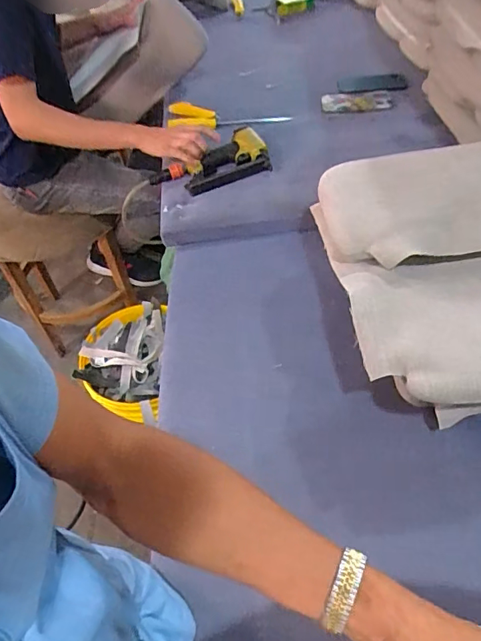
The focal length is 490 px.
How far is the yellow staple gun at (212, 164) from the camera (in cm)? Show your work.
Endpoints: (150, 184), (266, 144)
True span ≈ 27.1 cm
Span in the image = √((266 - 150)² + (184 - 144)²) = 123 px
Distance from the camera = focal length × true span / span in the image = 490 × 27.1 / 123 = 108.0 cm
